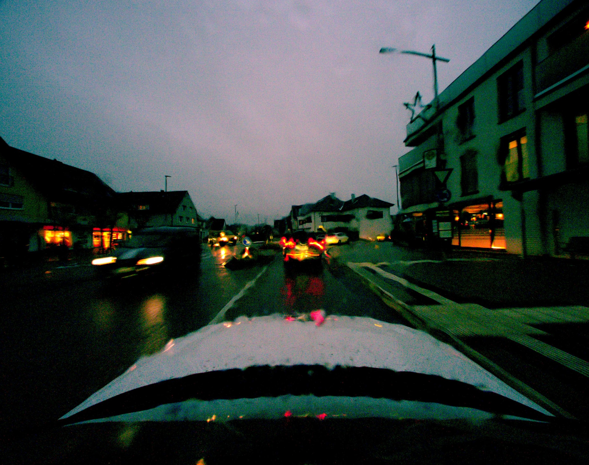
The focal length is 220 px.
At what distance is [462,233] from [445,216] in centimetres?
169

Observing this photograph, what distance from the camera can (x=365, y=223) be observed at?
160 ft

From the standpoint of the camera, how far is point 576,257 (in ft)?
27.3

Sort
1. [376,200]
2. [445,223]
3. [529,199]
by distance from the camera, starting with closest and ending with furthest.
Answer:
[529,199]
[445,223]
[376,200]

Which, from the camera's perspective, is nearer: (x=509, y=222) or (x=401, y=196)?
(x=509, y=222)

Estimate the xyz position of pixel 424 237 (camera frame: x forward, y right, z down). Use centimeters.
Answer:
(1743, 996, 53)

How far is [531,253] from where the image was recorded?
9.80 m

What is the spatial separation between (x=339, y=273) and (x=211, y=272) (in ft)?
16.1

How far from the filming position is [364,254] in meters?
13.6

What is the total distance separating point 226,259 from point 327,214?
44664 millimetres

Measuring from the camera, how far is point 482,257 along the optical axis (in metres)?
9.44

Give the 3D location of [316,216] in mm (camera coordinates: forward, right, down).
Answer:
(54732, 4366, -3705)

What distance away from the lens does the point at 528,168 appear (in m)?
9.82

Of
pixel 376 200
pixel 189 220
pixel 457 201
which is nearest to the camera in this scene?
pixel 457 201

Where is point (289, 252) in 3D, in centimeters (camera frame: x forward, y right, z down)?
(964, -40, 92)

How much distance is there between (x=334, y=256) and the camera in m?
13.8

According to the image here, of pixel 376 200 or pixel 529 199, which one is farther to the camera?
pixel 376 200

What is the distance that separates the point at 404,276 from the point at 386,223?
1799 inches

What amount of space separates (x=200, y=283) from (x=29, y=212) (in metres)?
29.3

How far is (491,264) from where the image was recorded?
7.59 meters

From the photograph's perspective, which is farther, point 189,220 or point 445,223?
point 189,220

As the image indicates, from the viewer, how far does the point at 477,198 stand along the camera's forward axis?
40.6 ft

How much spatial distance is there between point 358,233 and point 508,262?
135ft
